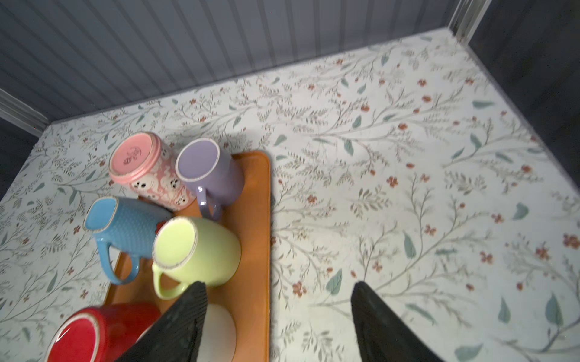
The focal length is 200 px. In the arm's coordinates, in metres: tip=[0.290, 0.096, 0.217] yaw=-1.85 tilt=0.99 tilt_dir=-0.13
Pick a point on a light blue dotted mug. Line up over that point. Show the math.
Light blue dotted mug: at (124, 223)
Where the gripper would land: (313, 295)
Offset right in the image ≈ -0.246 m
Offset up in the image ≈ 0.085 m
Image right, in the arm's axes = (cos(yaw), sin(yaw)) = (cos(-1.85), sin(-1.85)) = (-0.276, -0.961)
Image up, in the arm's axes = (-sin(yaw), cos(yaw)) = (0.961, -0.276)
Move = offset right * image right + offset up * image up = -0.246 * (-0.276, -0.961) + 0.085 * (0.961, -0.276) = (0.150, 0.213) m
New position = tip + move = (0.290, 0.096) + (0.150, 0.213) = (0.440, 0.309) m
Distance to move = sqrt(0.150^2 + 0.213^2) = 0.261 m
Lined up already (within 0.02 m)? 0.261 >= 0.02, so no
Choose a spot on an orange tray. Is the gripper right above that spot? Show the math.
Orange tray: at (244, 294)
Where the gripper would land: (313, 295)
Offset right in the image ≈ -0.096 m
Offset up in the image ≈ 0.002 m
Image right, in the arm's axes = (cos(yaw), sin(yaw)) = (cos(-1.85), sin(-1.85)) = (-0.276, -0.961)
Image up, in the arm's axes = (-sin(yaw), cos(yaw)) = (0.961, -0.276)
Move = offset right * image right + offset up * image up = -0.096 * (-0.276, -0.961) + 0.002 * (0.961, -0.276) = (0.028, 0.092) m
New position = tip + move = (0.290, 0.096) + (0.028, 0.092) = (0.318, 0.188) m
Distance to move = sqrt(0.028^2 + 0.092^2) = 0.096 m
Lined up (within 0.02 m)? 0.096 >= 0.02, so no
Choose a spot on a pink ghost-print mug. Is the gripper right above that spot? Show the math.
Pink ghost-print mug: at (142, 162)
Where the gripper would land: (313, 295)
Offset right in the image ≈ -0.215 m
Offset up in the image ≈ 0.156 m
Image right, in the arm's axes = (cos(yaw), sin(yaw)) = (cos(-1.85), sin(-1.85)) = (-0.276, -0.961)
Image up, in the arm's axes = (-sin(yaw), cos(yaw)) = (0.961, -0.276)
Move = offset right * image right + offset up * image up = -0.215 * (-0.276, -0.961) + 0.156 * (0.961, -0.276) = (0.209, 0.164) m
New position = tip + move = (0.290, 0.096) + (0.209, 0.164) = (0.499, 0.260) m
Distance to move = sqrt(0.209^2 + 0.164^2) = 0.266 m
Lined up (within 0.02 m)? 0.266 >= 0.02, so no
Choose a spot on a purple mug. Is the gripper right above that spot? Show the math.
Purple mug: at (210, 174)
Where the gripper would land: (313, 295)
Offset right in the image ≈ -0.128 m
Offset up in the image ≈ 0.145 m
Image right, in the arm's axes = (cos(yaw), sin(yaw)) = (cos(-1.85), sin(-1.85)) = (-0.276, -0.961)
Image up, in the arm's axes = (-sin(yaw), cos(yaw)) = (0.961, -0.276)
Move = offset right * image right + offset up * image up = -0.128 * (-0.276, -0.961) + 0.145 * (0.961, -0.276) = (0.175, 0.083) m
New position = tip + move = (0.290, 0.096) + (0.175, 0.083) = (0.465, 0.179) m
Distance to move = sqrt(0.175^2 + 0.083^2) = 0.194 m
Lined up (within 0.02 m)? 0.194 >= 0.02, so no
